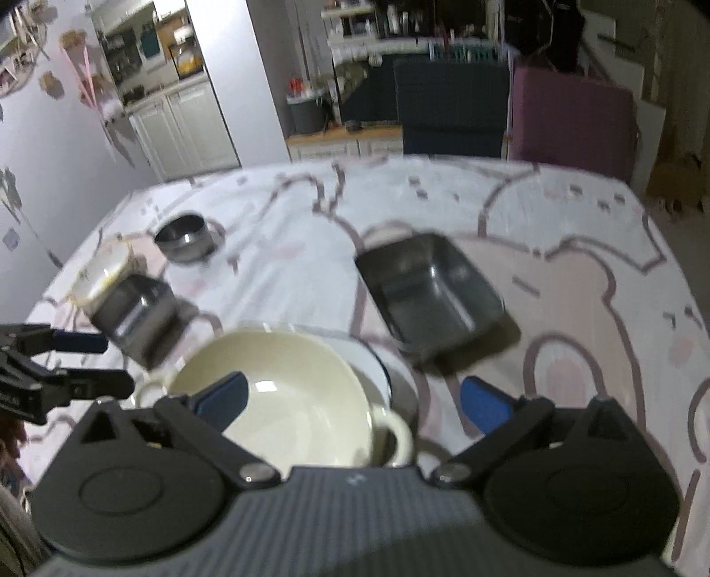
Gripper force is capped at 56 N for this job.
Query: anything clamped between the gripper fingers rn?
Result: doesn't look like it, they're open
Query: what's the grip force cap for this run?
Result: 56 N
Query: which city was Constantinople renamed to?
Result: Istanbul
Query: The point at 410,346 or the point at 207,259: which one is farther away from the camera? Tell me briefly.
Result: Farther: the point at 207,259
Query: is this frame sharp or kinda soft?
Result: soft and a bit blurry
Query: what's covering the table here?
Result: a white tablecloth with a cartoonish print
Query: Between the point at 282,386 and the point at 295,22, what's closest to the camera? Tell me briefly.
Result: The point at 282,386, I think.
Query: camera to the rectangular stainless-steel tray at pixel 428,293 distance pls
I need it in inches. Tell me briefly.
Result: Roughly 13.5 inches.
